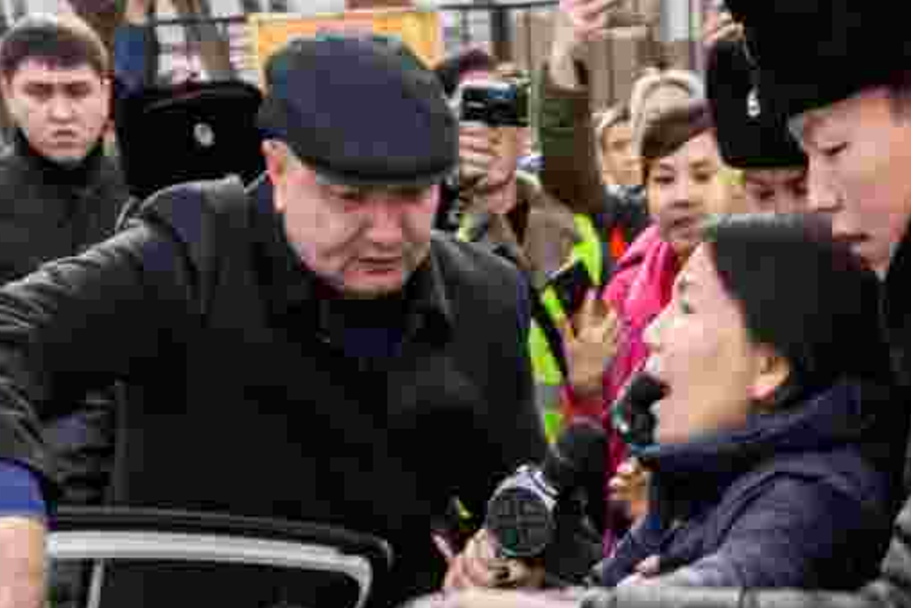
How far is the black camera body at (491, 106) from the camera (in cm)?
450.8
